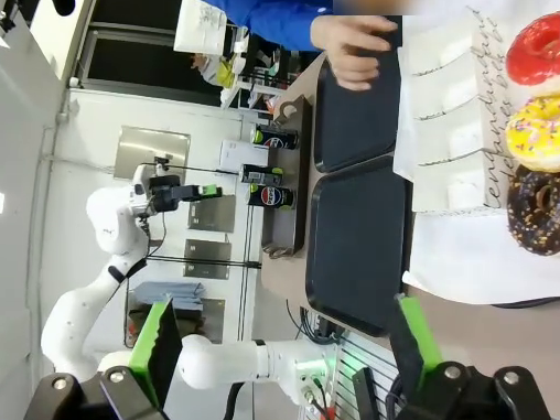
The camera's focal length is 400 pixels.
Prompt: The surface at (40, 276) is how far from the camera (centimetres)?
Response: 348.1cm

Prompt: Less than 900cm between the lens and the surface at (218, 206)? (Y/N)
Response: Y

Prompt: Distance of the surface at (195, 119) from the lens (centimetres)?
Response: 392.0cm

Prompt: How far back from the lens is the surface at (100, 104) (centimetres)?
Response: 367.5cm

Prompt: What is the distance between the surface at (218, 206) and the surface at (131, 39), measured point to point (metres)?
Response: 2.016m

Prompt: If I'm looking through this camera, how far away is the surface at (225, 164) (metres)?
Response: 3.942m

